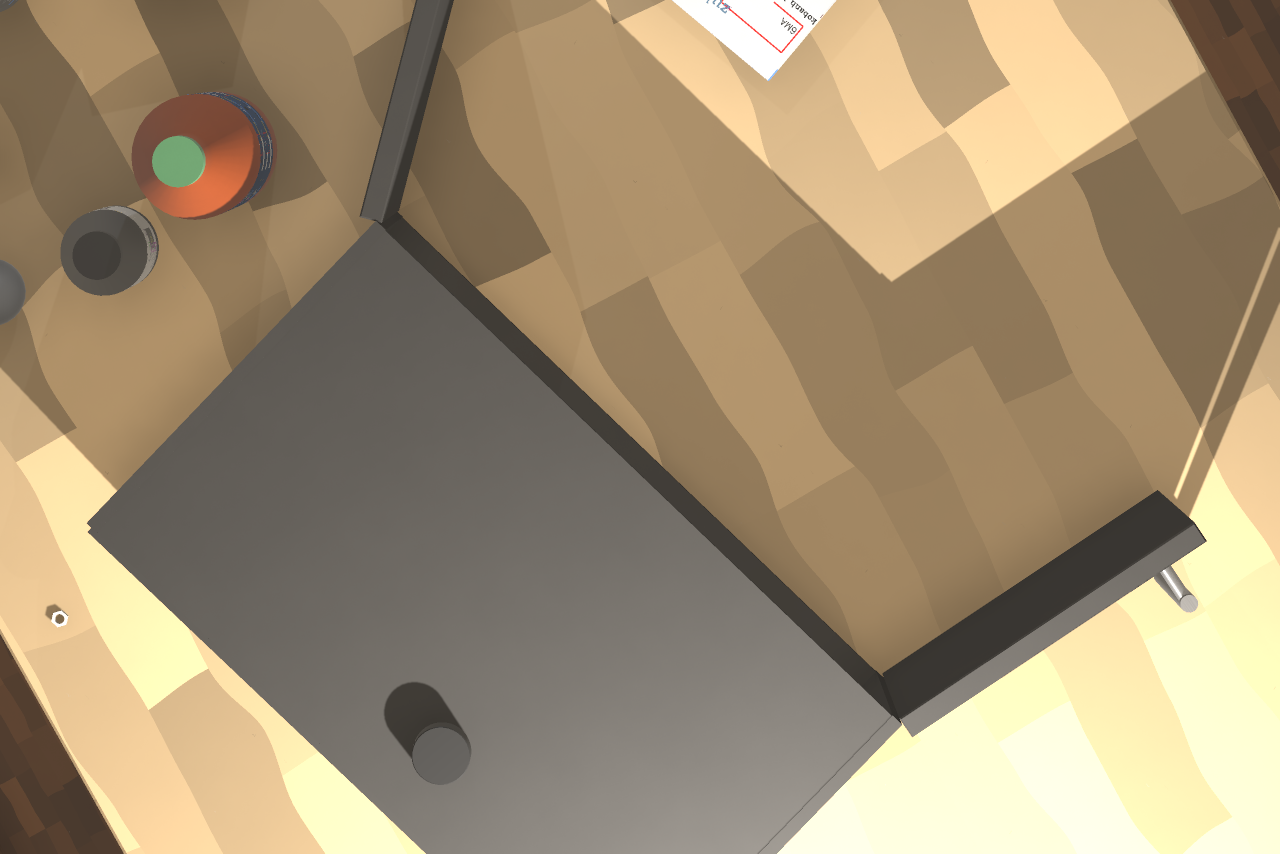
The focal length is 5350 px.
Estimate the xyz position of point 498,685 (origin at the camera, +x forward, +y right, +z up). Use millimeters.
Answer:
(3225, -85, -156)

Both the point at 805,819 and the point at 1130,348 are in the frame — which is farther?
the point at 1130,348

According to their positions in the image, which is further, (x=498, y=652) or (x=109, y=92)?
(x=109, y=92)

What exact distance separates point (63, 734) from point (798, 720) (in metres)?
0.52

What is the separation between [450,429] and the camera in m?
3.21

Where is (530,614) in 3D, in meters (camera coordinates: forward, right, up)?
(3.222, -0.066, -0.113)

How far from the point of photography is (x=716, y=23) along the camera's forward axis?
3403 mm

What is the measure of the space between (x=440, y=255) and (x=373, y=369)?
234mm

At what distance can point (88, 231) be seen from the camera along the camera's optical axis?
332.6 centimetres

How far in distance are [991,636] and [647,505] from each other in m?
0.24

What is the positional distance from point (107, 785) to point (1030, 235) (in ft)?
2.28

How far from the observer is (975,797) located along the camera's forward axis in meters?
3.46

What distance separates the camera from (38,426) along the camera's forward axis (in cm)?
344.6

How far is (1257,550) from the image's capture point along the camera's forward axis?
135.92 inches

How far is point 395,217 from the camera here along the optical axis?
3372 millimetres

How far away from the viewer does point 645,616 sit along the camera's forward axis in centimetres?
322.2
